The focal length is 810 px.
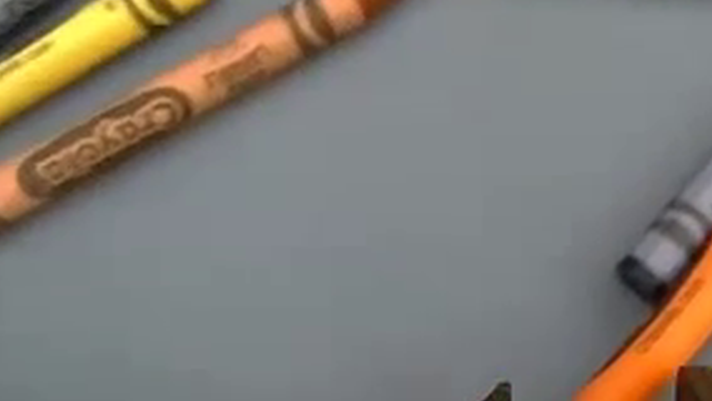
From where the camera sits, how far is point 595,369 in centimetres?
11.4

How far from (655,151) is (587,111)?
0.013 m

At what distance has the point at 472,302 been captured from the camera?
4.78 inches

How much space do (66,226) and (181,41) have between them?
0.036 metres

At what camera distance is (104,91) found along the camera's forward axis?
0.146m

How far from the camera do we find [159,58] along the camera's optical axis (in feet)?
0.477

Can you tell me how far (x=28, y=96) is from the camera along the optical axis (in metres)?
0.144

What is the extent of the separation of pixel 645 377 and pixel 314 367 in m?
0.049

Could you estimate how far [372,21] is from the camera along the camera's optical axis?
0.139m

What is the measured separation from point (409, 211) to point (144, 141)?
44 mm

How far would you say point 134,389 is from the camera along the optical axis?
12.9 cm

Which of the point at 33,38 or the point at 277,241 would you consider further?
the point at 33,38

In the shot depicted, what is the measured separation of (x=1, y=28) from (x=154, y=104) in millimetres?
33

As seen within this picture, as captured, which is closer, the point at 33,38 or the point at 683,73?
the point at 683,73

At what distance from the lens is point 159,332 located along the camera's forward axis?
0.131 m

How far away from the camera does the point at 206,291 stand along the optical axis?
5.17 inches

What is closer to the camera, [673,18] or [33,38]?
[673,18]

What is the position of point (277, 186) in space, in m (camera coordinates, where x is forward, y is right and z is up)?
(0.134, -0.012, 0.002)

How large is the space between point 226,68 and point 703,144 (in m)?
0.076

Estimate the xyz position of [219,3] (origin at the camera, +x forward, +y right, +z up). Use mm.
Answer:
(146, -22, 33)

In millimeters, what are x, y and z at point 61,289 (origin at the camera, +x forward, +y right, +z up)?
(136, -45, -14)
